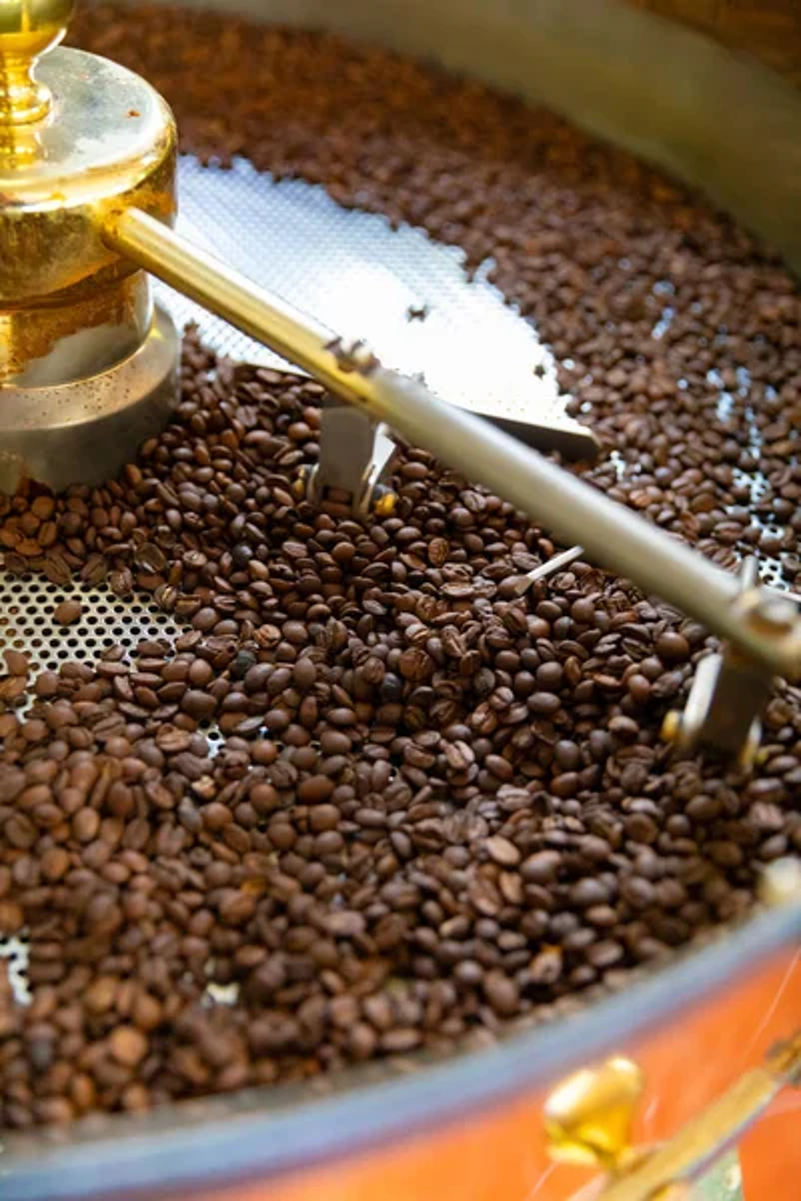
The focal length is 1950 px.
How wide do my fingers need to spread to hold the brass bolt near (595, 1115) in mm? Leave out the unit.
23
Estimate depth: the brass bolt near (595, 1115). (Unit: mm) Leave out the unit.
503
